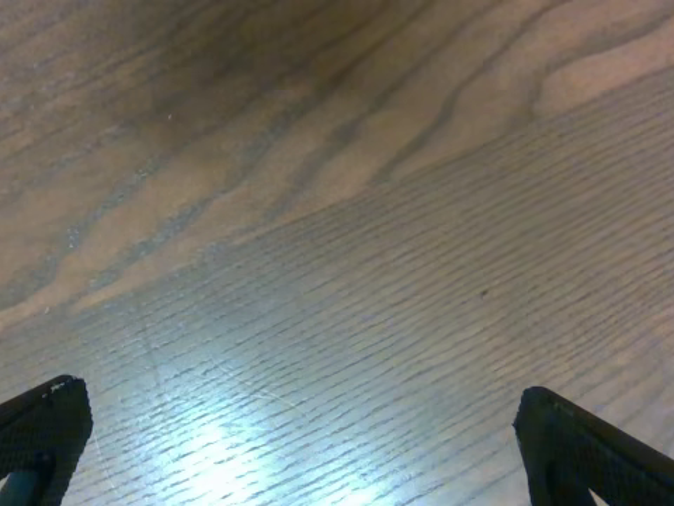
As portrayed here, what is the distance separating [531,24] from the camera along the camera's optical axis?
7.96 inches

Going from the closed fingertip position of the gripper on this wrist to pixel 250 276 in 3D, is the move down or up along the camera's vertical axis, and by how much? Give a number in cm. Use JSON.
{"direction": "up", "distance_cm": 2.4}

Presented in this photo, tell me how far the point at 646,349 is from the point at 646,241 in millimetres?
51

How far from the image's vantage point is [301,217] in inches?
7.81

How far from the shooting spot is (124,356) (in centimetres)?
19.5

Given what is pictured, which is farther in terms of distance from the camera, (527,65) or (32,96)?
(527,65)

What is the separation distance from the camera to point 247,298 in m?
0.199

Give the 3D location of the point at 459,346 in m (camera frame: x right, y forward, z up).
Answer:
(0.056, 0.215, -0.043)

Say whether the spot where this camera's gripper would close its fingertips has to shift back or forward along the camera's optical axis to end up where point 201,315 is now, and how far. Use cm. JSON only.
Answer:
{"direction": "forward", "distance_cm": 10.3}

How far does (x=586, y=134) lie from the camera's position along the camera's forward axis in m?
0.211

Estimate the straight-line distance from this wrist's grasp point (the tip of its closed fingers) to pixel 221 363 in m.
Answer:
0.116

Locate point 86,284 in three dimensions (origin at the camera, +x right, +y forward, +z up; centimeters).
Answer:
(-10.9, 18.9, -1.4)

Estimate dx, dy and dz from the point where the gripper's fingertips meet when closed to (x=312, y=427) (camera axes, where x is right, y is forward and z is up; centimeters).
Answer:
(-0.4, 11.5, -4.6)

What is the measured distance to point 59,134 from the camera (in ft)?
0.595

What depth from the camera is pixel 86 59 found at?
0.179m

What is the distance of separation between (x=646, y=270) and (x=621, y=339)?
0.111 feet

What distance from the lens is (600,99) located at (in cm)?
21.0

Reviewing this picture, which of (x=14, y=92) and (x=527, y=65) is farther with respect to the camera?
(x=527, y=65)

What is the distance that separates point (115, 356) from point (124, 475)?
0.057 m

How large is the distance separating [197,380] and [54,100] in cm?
13.5

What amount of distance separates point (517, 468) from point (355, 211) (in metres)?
0.146

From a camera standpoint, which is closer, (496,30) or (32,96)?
(32,96)

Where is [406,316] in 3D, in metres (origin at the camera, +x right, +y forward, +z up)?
(0.031, 0.210, -0.029)

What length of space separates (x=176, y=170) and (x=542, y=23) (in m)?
0.170

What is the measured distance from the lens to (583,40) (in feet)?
0.676
